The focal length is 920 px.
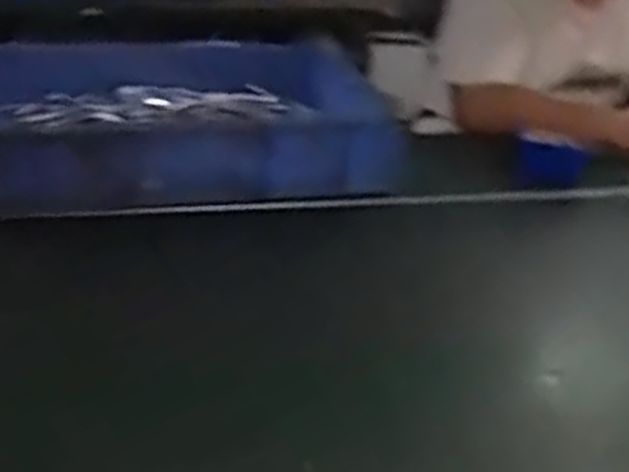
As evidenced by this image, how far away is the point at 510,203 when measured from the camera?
1421mm

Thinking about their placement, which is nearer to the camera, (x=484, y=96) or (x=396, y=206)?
(x=396, y=206)

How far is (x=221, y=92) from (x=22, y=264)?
20.52 inches

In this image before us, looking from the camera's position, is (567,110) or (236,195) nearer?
(236,195)

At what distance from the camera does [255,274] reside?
4.314 ft

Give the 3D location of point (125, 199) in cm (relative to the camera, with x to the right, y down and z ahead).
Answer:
(-25.0, -4.7, 124.8)

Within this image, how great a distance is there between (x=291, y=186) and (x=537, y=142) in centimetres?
49.2

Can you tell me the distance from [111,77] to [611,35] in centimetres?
89.5

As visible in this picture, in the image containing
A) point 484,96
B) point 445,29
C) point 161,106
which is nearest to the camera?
point 161,106

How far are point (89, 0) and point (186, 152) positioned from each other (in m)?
1.739

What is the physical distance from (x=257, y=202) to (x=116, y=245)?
0.204 meters

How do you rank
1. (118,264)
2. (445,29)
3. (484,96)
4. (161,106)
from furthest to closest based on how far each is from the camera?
1. (445,29)
2. (484,96)
3. (161,106)
4. (118,264)

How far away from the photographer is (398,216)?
4.418 feet

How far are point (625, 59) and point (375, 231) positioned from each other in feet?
2.448

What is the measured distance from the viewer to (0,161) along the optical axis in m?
1.182

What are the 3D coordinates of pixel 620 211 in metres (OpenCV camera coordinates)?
(0.475, -0.038, 1.419)

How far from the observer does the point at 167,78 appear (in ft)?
5.196

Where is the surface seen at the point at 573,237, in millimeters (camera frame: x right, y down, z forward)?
(396, 3, 1399)

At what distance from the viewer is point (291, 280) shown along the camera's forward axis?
1.318m

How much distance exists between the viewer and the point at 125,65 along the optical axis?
1.530 metres

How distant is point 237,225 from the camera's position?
1.316 metres

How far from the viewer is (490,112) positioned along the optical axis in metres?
1.633

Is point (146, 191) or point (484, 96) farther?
point (484, 96)
